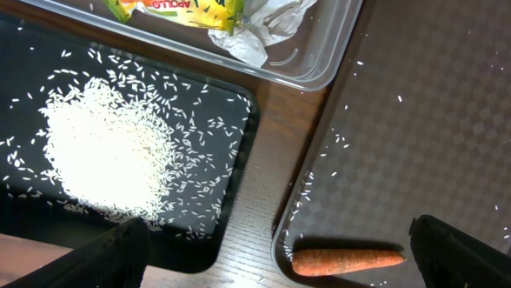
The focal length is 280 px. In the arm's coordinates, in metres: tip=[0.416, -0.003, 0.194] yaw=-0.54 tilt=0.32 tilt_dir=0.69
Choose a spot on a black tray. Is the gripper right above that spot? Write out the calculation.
Black tray: pixel (31, 44)
Where the gripper would land: (256, 134)
Error right in the image ≈ -0.206 m
Error up in the image ≈ 0.084 m
Image right, in the arm's axes = (cos(yaw), sin(yaw)) = (cos(-0.54), sin(-0.54)) = (0.858, -0.514)
Image up, in the arm's axes = (-sin(yaw), cos(yaw)) = (0.514, 0.858)
Move = error right × image right + error up × image up = -0.206 × (0.858, -0.514) + 0.084 × (0.514, 0.858) = (-0.134, 0.178) m
Target = tip + move = (0.416, -0.003) + (-0.134, 0.178) = (0.282, 0.175) m
Distance to move = √((-0.134)² + 0.178²) = 0.223 m
Lined up (within 0.02 m)? 0.223 ≥ 0.02, so no
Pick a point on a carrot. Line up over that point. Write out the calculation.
Carrot: pixel (321, 262)
Where the gripper would land: (256, 134)
Error right in the image ≈ 0.071 m
Error up in the image ≈ -0.140 m
Image right, in the arm's axes = (cos(yaw), sin(yaw)) = (cos(-0.54), sin(-0.54)) = (0.858, -0.514)
Image up, in the arm's axes = (-sin(yaw), cos(yaw)) = (0.514, 0.858)
Move = error right × image right + error up × image up = 0.071 × (0.858, -0.514) + (-0.140) × (0.514, 0.858) = (-0.011, -0.157) m
Target = tip + move = (0.416, -0.003) + (-0.011, -0.157) = (0.405, -0.160) m
Distance to move = √((-0.011)² + (-0.157)²) = 0.157 m
Already lined up (within 0.02 m)? 0.157 ≥ 0.02, so no
